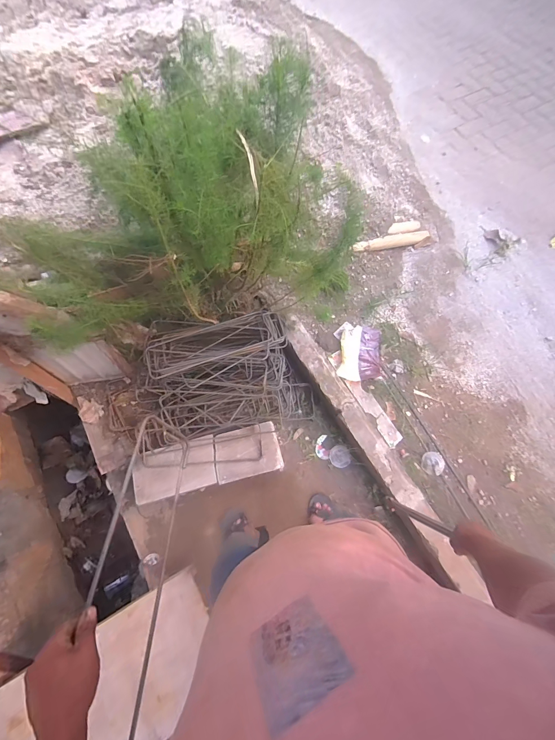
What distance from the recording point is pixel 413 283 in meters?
1.509

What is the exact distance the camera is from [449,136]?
1.575 meters

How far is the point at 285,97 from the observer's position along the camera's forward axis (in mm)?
720

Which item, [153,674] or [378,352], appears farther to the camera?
[378,352]

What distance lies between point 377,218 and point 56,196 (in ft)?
4.286

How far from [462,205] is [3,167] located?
2.091m

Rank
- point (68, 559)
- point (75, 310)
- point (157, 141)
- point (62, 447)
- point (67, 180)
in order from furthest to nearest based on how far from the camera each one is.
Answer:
point (62, 447) → point (68, 559) → point (67, 180) → point (75, 310) → point (157, 141)

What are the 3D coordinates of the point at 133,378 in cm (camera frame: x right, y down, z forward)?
(-64.7, 3.9, 141.9)

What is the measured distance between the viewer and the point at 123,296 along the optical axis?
1.049m

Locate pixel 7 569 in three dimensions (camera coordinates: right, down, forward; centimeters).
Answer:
(-115.0, 85.0, 134.8)

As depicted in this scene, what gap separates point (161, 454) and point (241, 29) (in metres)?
1.991

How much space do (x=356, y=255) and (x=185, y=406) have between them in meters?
1.033

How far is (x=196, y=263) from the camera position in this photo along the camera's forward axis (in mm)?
1107

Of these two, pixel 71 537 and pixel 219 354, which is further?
pixel 71 537

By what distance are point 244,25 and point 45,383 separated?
74.56 inches

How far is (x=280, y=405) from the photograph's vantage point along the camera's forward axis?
53.69 inches

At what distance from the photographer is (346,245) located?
4.694ft

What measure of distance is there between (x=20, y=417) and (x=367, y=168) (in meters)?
2.295

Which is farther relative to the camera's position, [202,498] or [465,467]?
[202,498]

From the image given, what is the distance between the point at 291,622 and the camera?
10.93 inches

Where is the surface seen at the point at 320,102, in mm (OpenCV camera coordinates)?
(215, -1332, 1574)

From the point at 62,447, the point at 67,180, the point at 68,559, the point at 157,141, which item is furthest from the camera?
the point at 62,447

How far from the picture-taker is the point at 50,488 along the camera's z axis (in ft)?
6.039
